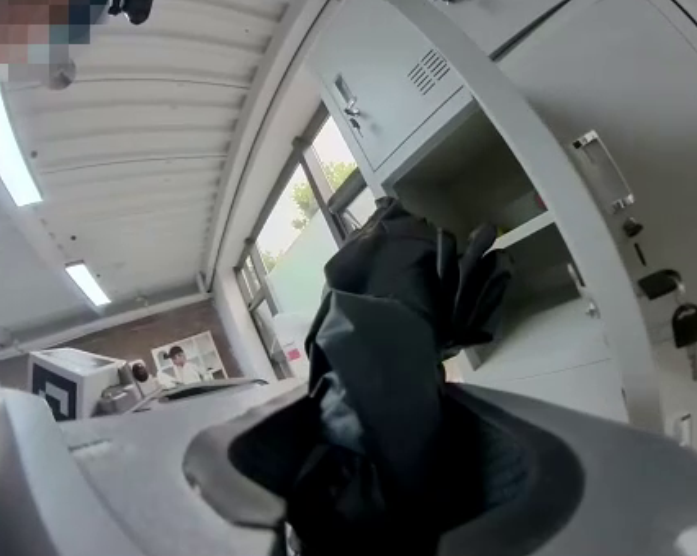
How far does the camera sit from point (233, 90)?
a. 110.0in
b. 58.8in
b
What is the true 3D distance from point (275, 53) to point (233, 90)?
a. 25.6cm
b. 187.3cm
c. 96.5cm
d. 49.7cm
d
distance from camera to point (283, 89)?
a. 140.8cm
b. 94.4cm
a
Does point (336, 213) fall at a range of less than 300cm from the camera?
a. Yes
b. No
a
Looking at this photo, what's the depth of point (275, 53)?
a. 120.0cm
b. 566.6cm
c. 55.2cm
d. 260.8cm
a
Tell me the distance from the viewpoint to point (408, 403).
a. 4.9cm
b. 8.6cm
b
